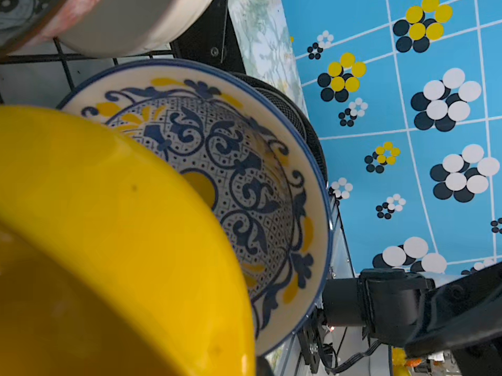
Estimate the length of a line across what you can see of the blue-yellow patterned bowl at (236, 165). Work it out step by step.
Actual span ~ 10.6 cm
Opposite edges: (132, 62), (320, 295)
Apparent span = sqrt((320 - 132)**2 + (295 - 62)**2) = 299 px
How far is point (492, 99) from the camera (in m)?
0.626
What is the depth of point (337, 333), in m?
0.542
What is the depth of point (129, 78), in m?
0.130
